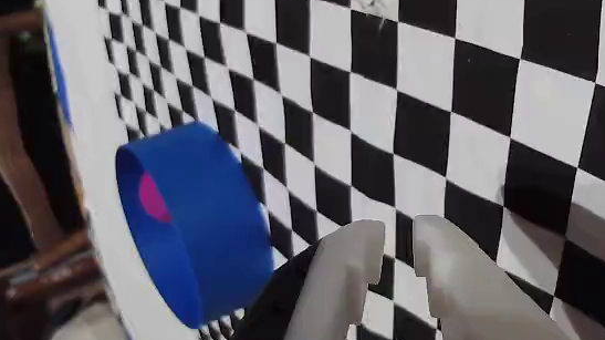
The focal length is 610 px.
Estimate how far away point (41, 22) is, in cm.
73.4
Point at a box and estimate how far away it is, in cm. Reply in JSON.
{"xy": [212, 224], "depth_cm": 25.2}
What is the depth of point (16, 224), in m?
1.052
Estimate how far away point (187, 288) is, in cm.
32.1
